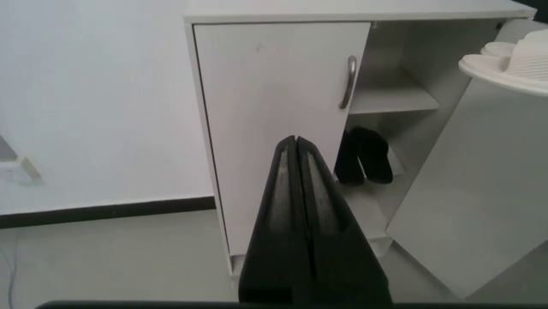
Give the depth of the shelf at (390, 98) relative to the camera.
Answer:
633 millimetres
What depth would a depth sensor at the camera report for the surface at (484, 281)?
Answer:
680 millimetres
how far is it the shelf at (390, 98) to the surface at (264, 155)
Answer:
319 millimetres
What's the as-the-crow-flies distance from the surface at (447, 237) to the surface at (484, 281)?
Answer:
123 millimetres
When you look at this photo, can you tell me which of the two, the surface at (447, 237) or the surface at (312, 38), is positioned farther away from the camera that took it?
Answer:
the surface at (447, 237)
